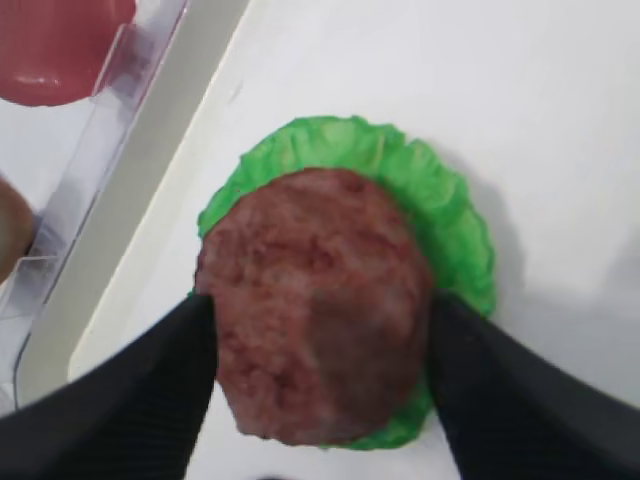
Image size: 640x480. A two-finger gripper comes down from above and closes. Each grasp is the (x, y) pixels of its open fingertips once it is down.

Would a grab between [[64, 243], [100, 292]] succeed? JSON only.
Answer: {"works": true}

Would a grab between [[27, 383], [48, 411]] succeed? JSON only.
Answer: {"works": false, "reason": "off_balance"}

